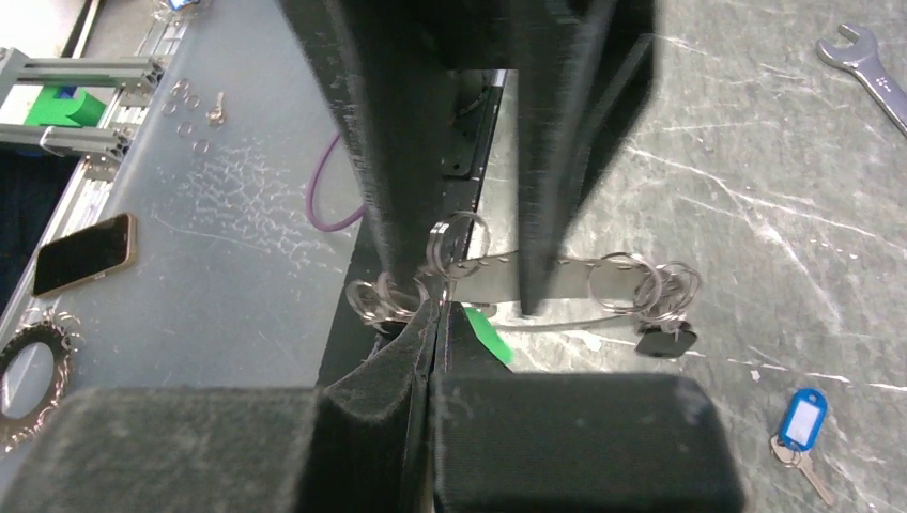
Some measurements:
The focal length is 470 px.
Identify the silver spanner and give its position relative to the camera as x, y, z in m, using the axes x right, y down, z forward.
(0.360, -0.179, 0.421)
